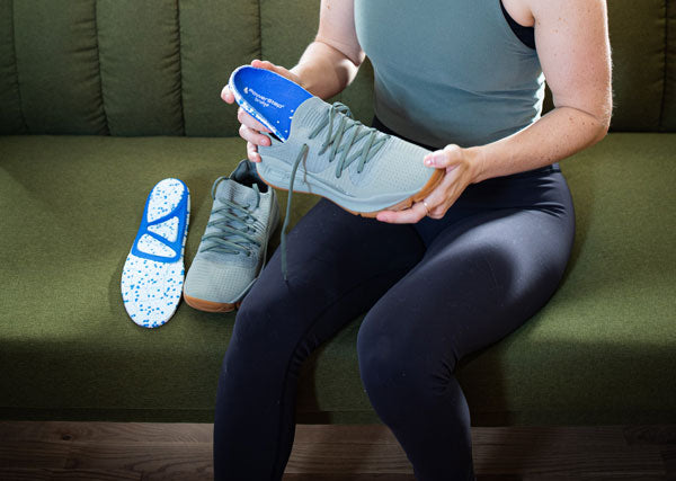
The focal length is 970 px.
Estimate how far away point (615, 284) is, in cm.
142.5
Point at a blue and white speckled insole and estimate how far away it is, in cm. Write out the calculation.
Pixel: (158, 256)
Endpoints: (143, 327), (172, 179)
Size in the image = √((172 - 143)² + (327 - 179)²) = 151 px
True size ≈ 23.4 cm
Distance = focal length · true size / size in the image = 970 · 23.4 / 151 = 150.3 cm
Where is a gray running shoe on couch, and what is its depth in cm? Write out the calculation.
Pixel: (232, 241)
Endpoints: (208, 311), (255, 168)
Size in the image = √((255 - 208)² + (311 - 168)²) = 151 px
True size ≈ 22.9 cm
Distance = focal length · true size / size in the image = 970 · 22.9 / 151 = 147.1 cm
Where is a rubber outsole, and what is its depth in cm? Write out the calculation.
Pixel: (393, 207)
Endpoints: (263, 180), (441, 180)
Size in the image = 441 - 263 = 178 px
True size ≈ 23.0 cm
Distance = focal length · true size / size in the image = 970 · 23.0 / 178 = 125.3 cm
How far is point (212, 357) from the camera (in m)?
1.385
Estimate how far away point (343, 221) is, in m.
1.392
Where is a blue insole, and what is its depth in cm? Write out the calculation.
Pixel: (268, 97)
Endpoints: (232, 72), (292, 116)
Size in the image = √((292 - 232)² + (116 - 72)²) = 74 px
True size ≈ 10.1 cm
Distance = focal length · true size / size in the image = 970 · 10.1 / 74 = 132.4 cm
